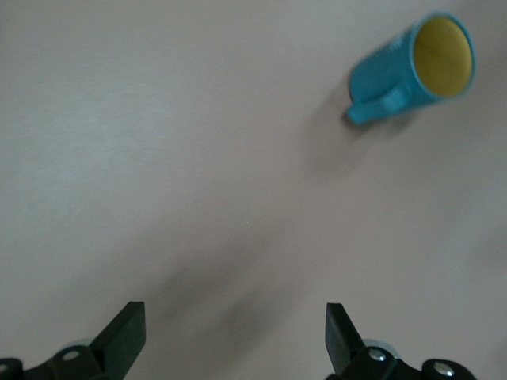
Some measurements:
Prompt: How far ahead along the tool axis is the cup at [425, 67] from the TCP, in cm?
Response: ~17.0 cm

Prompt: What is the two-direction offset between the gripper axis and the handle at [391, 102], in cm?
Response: right 13.5 cm; up 13.5 cm

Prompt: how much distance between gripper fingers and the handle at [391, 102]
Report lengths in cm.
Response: ~23.1 cm

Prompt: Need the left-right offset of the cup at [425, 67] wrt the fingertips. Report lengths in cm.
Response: right 18.7 cm

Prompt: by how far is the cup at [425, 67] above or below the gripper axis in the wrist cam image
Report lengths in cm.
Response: up 17.9 cm

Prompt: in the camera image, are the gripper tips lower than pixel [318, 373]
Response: no

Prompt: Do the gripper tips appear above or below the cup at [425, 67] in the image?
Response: below

